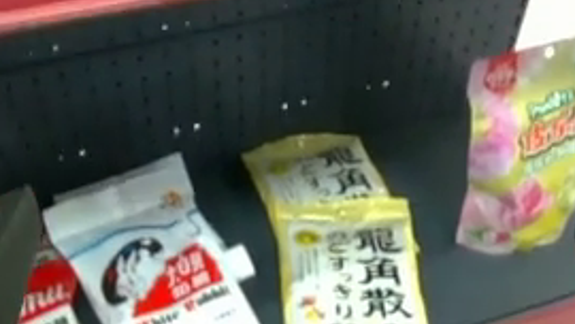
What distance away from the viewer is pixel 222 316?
0.577 meters

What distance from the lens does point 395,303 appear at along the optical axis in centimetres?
60.0

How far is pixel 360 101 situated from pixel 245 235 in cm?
21.0

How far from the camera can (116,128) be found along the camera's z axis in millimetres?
684

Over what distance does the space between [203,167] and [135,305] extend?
0.723 feet

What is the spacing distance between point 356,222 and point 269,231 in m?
0.085

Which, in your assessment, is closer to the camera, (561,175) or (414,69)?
(561,175)

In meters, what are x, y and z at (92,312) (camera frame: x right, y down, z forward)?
(-0.170, 0.131, 0.592)

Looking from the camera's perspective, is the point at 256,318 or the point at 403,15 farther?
the point at 403,15

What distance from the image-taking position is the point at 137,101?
67.6 cm

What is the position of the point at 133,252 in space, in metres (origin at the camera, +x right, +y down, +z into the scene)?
(-0.135, 0.080, 0.602)

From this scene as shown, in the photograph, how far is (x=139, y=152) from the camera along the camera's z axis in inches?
28.08

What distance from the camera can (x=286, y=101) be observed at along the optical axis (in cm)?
74.5

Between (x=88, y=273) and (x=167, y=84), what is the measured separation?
0.200 m

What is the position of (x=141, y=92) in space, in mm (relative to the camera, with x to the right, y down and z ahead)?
(-139, -64, 671)

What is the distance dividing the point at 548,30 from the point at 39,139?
579 mm

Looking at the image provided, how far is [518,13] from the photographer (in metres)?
0.791

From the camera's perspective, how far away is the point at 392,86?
78.8cm

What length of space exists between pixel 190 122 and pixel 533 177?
33.2cm

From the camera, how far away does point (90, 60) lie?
63.2 centimetres

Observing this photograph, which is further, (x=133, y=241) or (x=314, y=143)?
(x=314, y=143)
